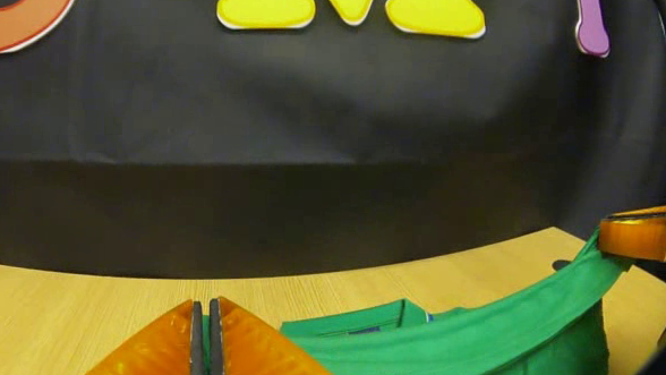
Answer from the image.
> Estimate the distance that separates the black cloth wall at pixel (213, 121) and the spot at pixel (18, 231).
roughly 28.5 cm
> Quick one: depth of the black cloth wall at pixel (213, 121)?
roughly 33.9 cm
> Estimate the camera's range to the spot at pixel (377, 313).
roughly 37.4 cm
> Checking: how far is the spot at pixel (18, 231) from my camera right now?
roughly 30.5 cm
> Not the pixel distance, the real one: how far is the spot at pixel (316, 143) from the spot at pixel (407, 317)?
roughly 23.0 cm
